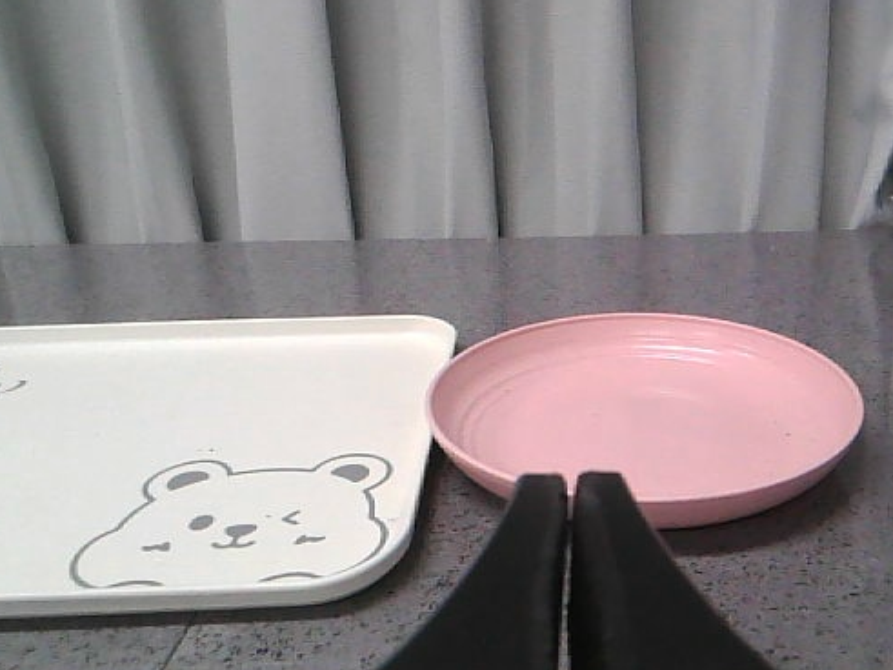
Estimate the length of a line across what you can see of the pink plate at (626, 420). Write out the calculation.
Actual size: about 18.7 cm
Edges: (431, 420), (861, 420)
Size in the image = 861 - 431 = 430 px
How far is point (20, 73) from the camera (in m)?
0.762
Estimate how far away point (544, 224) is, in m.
0.812
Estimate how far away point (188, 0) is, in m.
0.746
